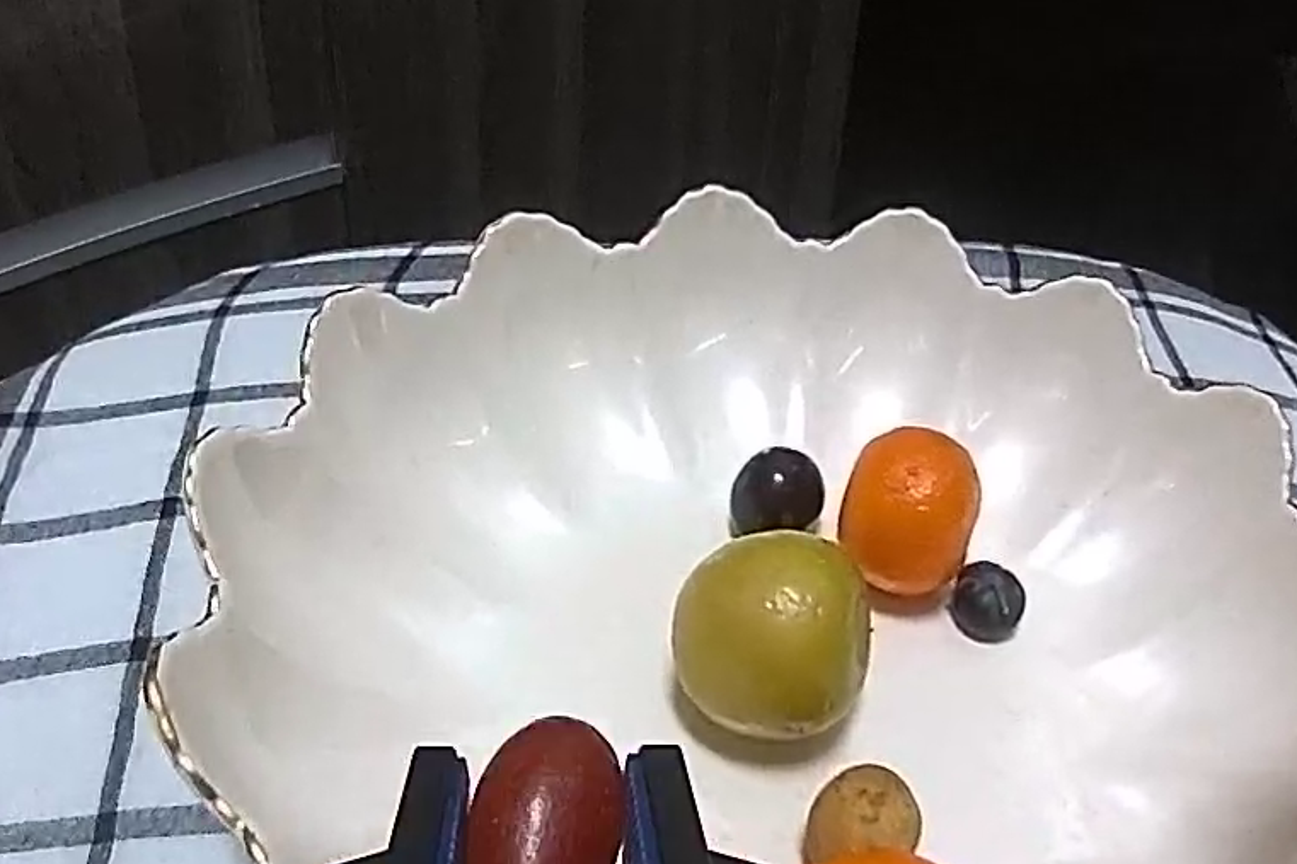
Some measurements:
Question: The green round fruit near [769, 633] less wide than 3.2cm?
Answer: No

Question: Which is closer to where the photo was taken from, the red oval fruit near [541, 840] or the dark grape near [778, 486]?
Answer: The red oval fruit

Question: distance from the red oval fruit near [541, 840] to the white scalloped bowl near [1166, 786]? Roughly is fine.
Answer: Approximately 20cm

Question: Tell me the distance from the viewpoint to the white scalloped bowl. Roughly is fine.
Answer: Approximately 22cm

Question: Depth to the green round fruit near [769, 633], please. Roughly is fine.
Answer: Approximately 22cm

